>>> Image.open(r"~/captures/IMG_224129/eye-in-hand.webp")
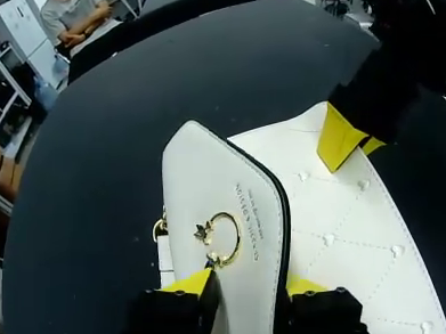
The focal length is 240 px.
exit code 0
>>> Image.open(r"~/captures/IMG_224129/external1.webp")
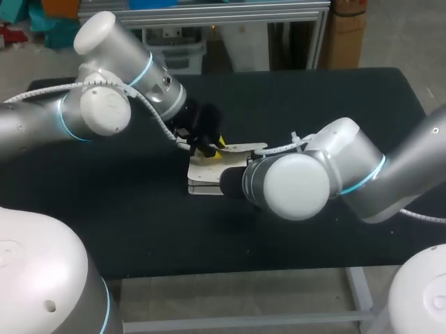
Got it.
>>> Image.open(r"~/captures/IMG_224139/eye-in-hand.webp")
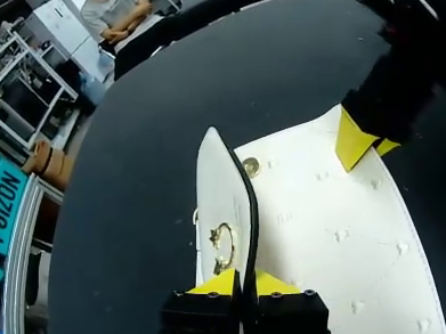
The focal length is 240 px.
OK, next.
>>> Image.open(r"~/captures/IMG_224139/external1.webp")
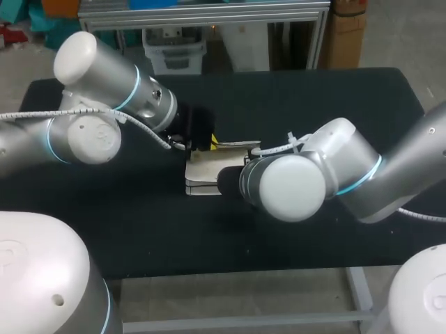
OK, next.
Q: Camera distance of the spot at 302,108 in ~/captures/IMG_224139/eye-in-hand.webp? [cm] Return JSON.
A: {"value_cm": 25.9}
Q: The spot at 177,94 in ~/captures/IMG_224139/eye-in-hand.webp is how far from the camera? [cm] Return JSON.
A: {"value_cm": 40.8}
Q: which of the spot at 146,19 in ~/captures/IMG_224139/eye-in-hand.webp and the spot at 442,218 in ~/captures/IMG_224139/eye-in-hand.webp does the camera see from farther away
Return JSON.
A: {"value": "spot at 146,19 in ~/captures/IMG_224139/eye-in-hand.webp"}
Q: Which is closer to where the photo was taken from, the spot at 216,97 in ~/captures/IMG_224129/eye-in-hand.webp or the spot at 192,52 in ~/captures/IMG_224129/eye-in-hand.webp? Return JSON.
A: {"value": "spot at 216,97 in ~/captures/IMG_224129/eye-in-hand.webp"}
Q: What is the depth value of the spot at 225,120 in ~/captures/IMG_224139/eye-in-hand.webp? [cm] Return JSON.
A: {"value_cm": 30.7}
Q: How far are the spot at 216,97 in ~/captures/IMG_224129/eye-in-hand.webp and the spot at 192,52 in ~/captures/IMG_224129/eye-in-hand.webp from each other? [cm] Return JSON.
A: {"value_cm": 17.4}
